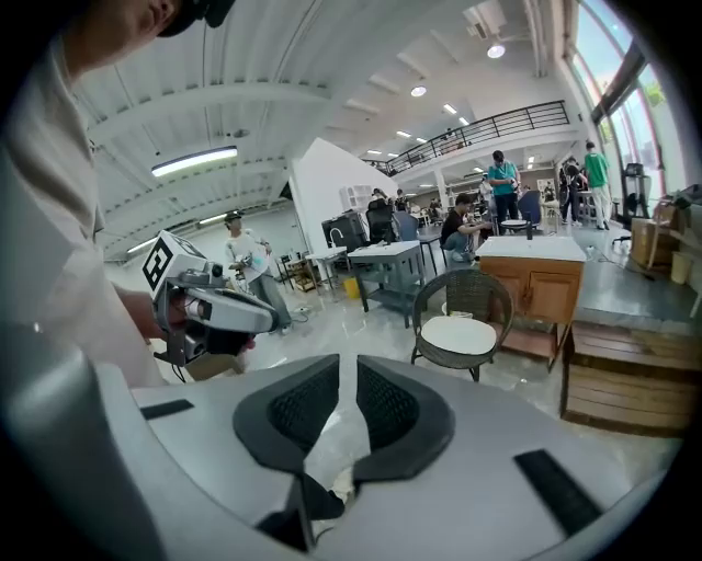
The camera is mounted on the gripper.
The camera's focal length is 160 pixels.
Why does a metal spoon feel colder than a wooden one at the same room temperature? Metal conducts heat away from your hand faster than wood does.
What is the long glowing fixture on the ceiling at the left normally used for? It is used to light up the room.
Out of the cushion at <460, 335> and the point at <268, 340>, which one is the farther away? It would be the point at <268, 340>.
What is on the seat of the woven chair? A white cushion
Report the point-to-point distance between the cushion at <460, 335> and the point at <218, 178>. Just about 460 cm.
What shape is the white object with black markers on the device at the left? Roughly a cube
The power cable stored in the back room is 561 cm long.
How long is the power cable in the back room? 561 cm
